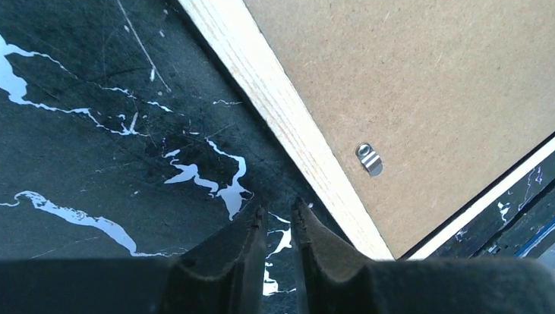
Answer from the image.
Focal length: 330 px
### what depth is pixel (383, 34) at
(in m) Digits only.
0.124

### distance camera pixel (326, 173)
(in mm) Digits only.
142

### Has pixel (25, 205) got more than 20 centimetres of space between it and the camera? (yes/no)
No.

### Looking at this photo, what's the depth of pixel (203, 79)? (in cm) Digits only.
11.5

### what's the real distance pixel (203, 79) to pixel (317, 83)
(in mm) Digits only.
42

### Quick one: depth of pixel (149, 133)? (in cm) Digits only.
11.7

